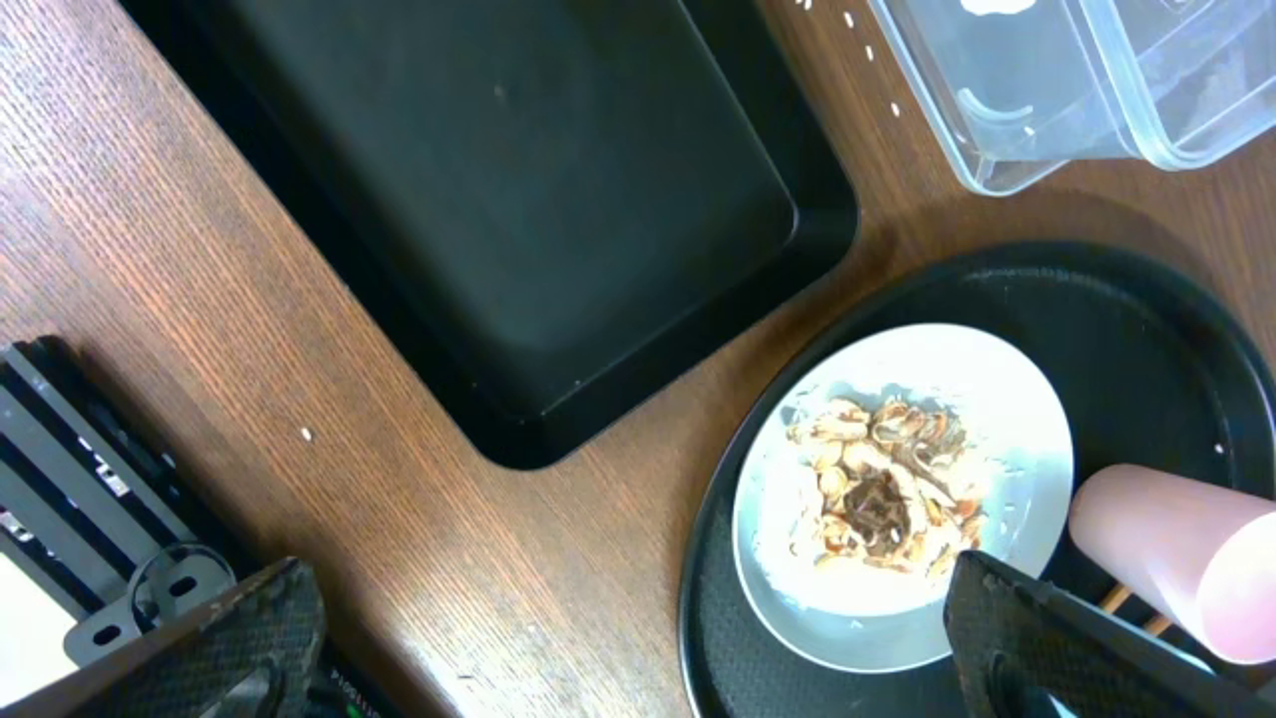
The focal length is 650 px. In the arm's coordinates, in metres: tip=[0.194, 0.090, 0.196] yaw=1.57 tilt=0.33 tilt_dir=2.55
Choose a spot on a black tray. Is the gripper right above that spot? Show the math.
Black tray: pixel (1145, 356)
Where the gripper would land: (554, 350)
Error right in the picture: about 0.325 m
Error up in the picture: about -0.009 m
Picture right, in the arm's axes = (cos(yaw), sin(yaw)) = (cos(1.57), sin(1.57)) = (0.001, 1.000)
Picture up, in the arm's axes = (-sin(yaw), cos(yaw)) = (-1.000, 0.001)
Move = error right * picture right + error up * picture up = 0.325 * (0.001, 1.000) + (-0.009) * (-1.000, 0.001) = (0.009, 0.325) m
Target = tip + move = (0.194, 0.090) + (0.009, 0.325) = (0.203, 0.415) m
Length of the move = sqrt(0.009^2 + 0.325^2) = 0.325 m
Lined up (within 0.02 m)? 0.325 >= 0.02, so no
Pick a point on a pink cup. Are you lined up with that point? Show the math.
Pink cup: pixel (1177, 535)
Where the gripper would land: (554, 350)
Error right in the picture: about 0.287 m
Error up in the picture: about -0.083 m
Picture right, in the arm's axes = (cos(yaw), sin(yaw)) = (cos(1.57), sin(1.57)) = (0.001, 1.000)
Picture up, in the arm's axes = (-sin(yaw), cos(yaw)) = (-1.000, 0.001)
Move = error right * picture right + error up * picture up = 0.287 * (0.001, 1.000) + (-0.083) * (-1.000, 0.001) = (0.083, 0.287) m
Target = tip + move = (0.194, 0.090) + (0.083, 0.287) = (0.277, 0.377) m
Length of the move = sqrt(0.083^2 + 0.287^2) = 0.299 m
Lined up (within 0.02 m)? 0.299 >= 0.02, so no
